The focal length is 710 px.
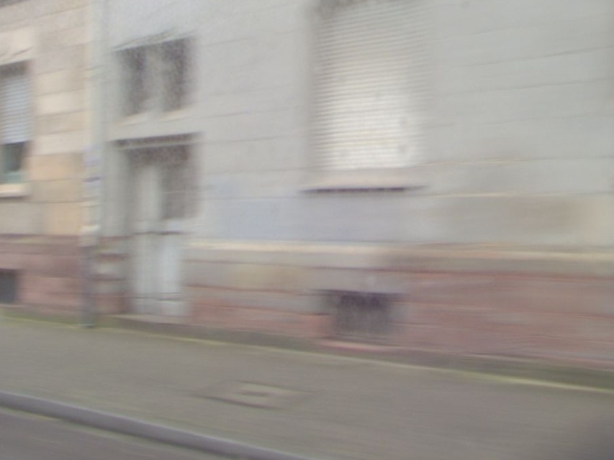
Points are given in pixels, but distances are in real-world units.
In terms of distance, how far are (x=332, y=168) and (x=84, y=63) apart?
14.0ft

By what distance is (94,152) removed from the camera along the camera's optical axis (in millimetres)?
9663

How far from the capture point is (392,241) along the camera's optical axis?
7.15 metres

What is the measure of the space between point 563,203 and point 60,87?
726cm

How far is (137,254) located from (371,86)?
4.11 meters

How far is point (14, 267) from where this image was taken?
10732 mm

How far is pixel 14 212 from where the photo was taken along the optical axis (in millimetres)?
10849

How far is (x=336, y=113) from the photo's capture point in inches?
308

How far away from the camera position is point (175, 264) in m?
9.39

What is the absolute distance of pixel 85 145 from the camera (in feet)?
32.4

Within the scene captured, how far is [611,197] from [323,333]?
10.7 ft

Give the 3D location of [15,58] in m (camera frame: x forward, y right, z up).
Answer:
(10.86, -4.38, 2.49)

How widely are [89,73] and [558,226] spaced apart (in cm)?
669

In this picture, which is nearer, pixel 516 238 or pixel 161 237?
pixel 516 238

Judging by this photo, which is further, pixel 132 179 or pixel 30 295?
pixel 30 295

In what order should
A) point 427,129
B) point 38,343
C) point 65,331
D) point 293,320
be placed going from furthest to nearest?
point 65,331, point 38,343, point 293,320, point 427,129

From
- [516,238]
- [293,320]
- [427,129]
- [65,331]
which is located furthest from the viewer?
[65,331]

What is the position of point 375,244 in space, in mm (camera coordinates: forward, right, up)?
(7285, 716, -144)

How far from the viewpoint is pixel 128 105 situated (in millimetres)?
9662

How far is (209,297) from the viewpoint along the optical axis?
851cm

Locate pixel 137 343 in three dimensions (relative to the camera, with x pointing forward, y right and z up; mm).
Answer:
(8564, -2005, -1302)

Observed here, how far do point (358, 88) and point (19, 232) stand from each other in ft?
19.4
